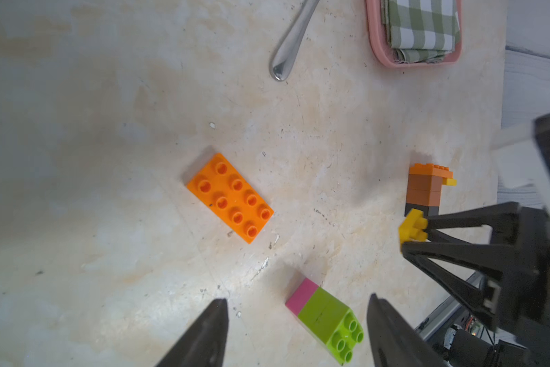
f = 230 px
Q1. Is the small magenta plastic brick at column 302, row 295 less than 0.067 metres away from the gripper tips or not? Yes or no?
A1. no

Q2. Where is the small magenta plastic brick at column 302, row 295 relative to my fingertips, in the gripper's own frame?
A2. 0.008 metres right, 0.099 metres down, 0.080 metres forward

